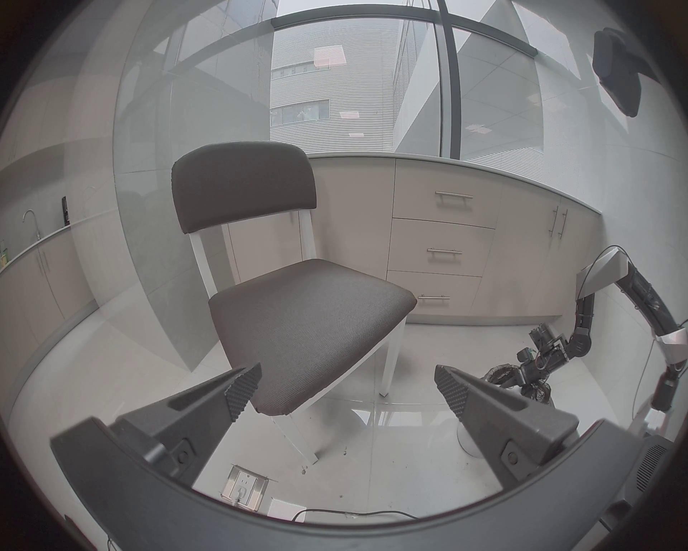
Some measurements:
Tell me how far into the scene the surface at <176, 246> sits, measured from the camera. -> 21.7 in
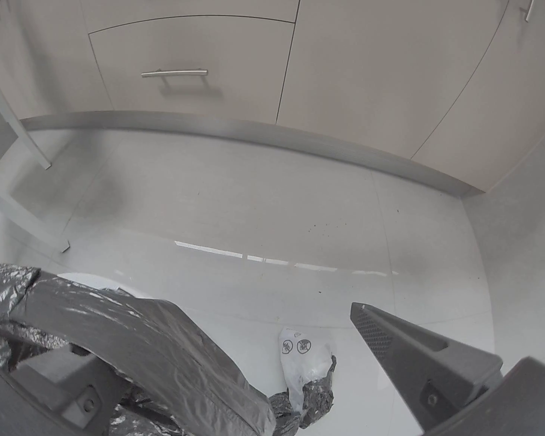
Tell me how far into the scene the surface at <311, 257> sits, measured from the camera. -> 16.1 in
